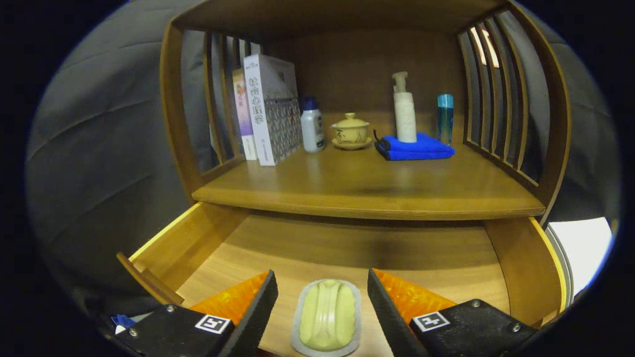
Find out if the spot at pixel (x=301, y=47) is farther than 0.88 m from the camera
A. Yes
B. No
B. No
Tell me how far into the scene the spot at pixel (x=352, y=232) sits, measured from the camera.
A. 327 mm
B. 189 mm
A. 327 mm
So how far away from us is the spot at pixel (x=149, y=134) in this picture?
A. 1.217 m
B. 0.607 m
B. 0.607 m
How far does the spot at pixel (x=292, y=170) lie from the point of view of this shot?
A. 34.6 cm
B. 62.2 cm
A. 34.6 cm
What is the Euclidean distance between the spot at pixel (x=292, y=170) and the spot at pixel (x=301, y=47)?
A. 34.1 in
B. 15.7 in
B. 15.7 in
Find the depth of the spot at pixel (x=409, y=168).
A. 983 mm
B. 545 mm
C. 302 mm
C. 302 mm
